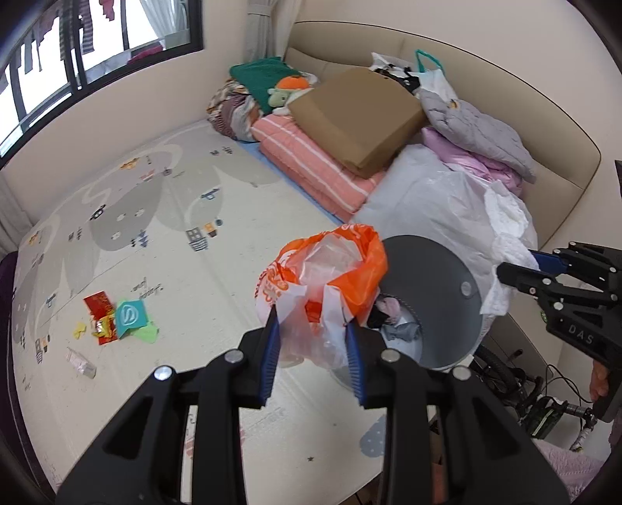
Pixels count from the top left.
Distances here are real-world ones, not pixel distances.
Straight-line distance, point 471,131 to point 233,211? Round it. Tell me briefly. Roughly 73 cm in a straight line.
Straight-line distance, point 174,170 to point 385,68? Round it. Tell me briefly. Roughly 98 cm in a straight line.
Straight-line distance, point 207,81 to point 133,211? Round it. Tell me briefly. Roughly 92 cm in a straight line.
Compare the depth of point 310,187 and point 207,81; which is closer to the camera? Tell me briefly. Point 310,187 is closest.
